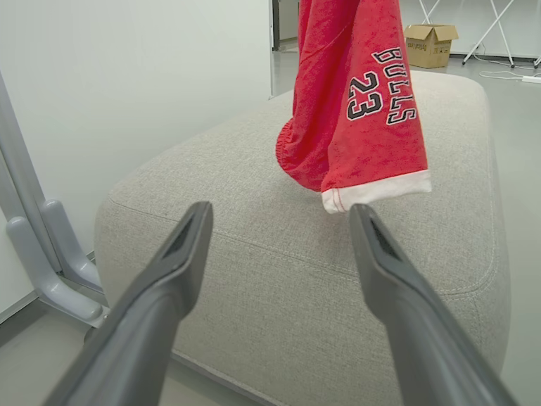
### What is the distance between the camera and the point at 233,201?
0.436 m

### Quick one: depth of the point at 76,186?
0.727 m

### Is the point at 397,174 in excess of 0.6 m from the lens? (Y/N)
N

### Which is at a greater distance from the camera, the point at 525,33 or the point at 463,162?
The point at 525,33

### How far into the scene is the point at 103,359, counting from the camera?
0.061 m

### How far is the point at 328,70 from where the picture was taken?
0.314 m

